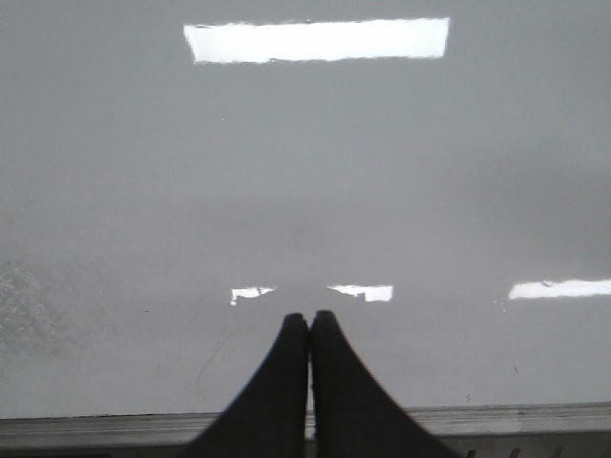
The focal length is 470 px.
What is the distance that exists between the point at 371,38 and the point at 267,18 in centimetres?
7.6

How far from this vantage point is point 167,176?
0.328 metres

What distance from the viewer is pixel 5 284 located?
0.322m

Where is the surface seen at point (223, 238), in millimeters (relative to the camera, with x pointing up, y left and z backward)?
(-13, 60, -326)

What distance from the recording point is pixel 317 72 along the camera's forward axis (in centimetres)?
33.3

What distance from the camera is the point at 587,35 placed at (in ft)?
1.103

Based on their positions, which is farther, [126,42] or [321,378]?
[126,42]

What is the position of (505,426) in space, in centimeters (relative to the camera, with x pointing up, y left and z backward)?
(-14.0, -13.2, -31.8)

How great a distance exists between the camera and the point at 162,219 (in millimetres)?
326

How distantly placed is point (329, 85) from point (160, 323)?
0.668 ft

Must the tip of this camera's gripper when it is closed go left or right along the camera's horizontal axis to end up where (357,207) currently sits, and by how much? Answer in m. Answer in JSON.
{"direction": "right", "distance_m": 0.033}

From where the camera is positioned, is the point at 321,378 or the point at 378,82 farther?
the point at 378,82

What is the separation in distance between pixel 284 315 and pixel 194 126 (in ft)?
0.481

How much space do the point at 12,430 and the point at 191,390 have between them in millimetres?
120

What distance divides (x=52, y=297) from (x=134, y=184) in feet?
0.309

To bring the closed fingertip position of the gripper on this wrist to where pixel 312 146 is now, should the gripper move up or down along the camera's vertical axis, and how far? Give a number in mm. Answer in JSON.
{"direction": "up", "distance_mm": 83}

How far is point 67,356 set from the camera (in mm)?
319

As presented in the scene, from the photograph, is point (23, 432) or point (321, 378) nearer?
point (321, 378)

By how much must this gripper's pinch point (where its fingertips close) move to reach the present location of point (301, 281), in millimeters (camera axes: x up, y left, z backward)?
(-12, 6, -207)

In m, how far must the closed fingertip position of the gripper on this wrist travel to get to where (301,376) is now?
0.034

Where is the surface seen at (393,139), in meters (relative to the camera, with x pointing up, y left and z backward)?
(0.056, -0.060, -0.331)

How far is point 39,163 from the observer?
327mm

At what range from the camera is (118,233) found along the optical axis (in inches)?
12.80

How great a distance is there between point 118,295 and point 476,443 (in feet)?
0.863

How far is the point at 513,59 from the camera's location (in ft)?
1.099
